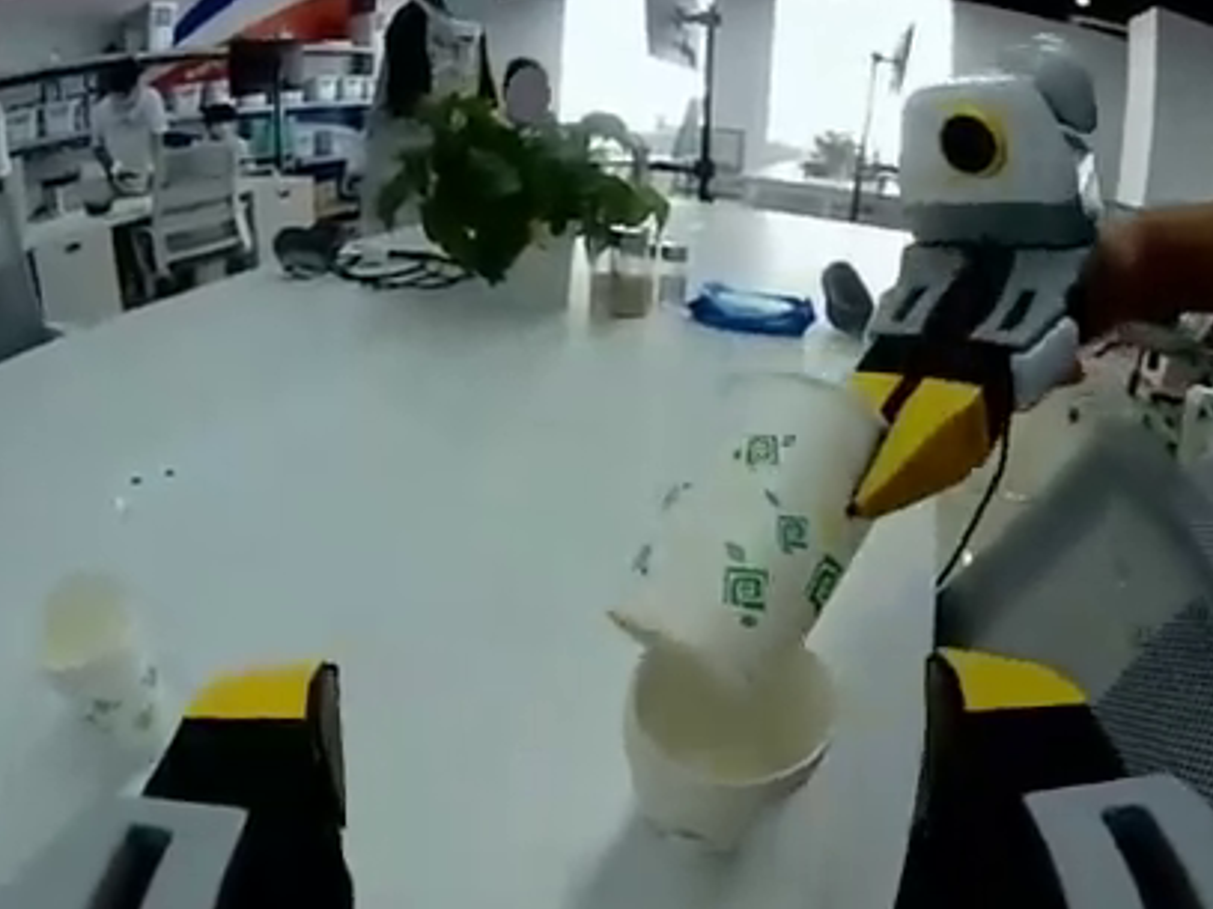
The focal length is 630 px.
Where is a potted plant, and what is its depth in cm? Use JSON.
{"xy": [499, 186], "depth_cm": 75.6}
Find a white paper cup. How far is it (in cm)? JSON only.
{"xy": [716, 752], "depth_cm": 18.1}
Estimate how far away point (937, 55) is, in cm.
461.2
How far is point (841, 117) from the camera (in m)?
5.04
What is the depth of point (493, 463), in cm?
52.0
